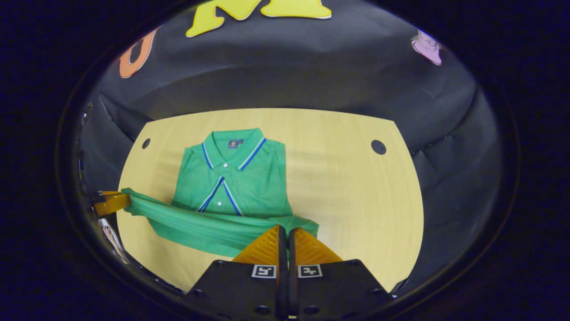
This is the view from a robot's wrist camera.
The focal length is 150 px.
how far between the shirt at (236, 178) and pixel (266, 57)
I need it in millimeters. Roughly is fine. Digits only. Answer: 342
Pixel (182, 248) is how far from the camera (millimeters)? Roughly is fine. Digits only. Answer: 217
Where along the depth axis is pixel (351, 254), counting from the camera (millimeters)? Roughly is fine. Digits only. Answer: 227
